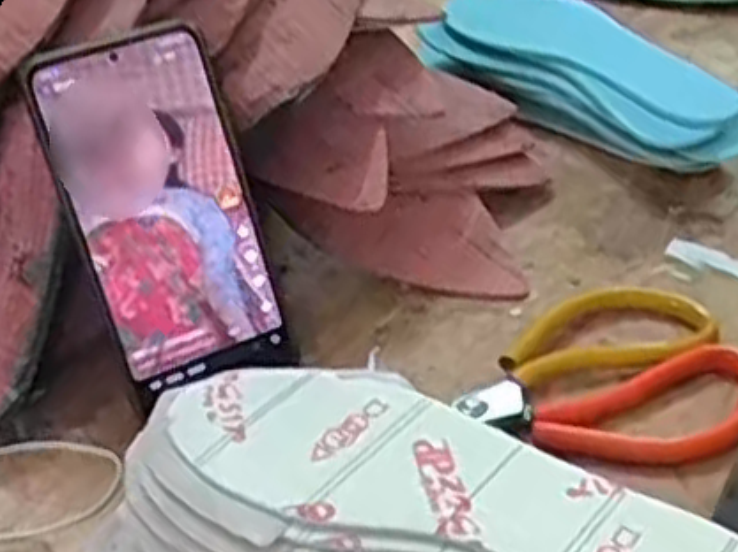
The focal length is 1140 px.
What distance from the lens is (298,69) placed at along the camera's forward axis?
54.0 centimetres

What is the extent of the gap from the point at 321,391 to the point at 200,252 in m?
0.092

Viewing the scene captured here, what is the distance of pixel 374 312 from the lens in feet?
1.827

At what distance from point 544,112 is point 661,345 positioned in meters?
0.207

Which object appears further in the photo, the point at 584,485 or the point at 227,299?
the point at 227,299

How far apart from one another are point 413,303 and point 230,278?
0.098m

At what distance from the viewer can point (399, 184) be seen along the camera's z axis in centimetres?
59.5

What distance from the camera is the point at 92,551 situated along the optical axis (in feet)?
1.485

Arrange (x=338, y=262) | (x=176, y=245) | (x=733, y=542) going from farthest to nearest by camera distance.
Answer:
(x=338, y=262) → (x=176, y=245) → (x=733, y=542)

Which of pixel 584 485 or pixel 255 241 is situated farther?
pixel 255 241

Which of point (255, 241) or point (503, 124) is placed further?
point (503, 124)

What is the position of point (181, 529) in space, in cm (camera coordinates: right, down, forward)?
(-6.7, 9.1, 41.2)

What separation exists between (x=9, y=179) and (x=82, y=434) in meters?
0.116

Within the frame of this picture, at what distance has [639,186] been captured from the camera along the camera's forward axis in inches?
24.46

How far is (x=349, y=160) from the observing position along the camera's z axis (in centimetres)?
55.9

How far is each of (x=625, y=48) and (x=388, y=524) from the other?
38.3cm

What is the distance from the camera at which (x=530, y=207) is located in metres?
0.615

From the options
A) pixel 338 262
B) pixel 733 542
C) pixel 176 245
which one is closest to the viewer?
pixel 733 542

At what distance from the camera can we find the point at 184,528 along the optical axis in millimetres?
412

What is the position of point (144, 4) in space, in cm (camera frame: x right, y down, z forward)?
(-10.1, -12.2, 51.5)

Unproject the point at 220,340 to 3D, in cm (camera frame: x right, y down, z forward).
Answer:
(-6.6, 2.9, 51.0)

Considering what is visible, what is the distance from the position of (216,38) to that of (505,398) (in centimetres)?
21.1

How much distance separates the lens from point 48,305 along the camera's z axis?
500 millimetres
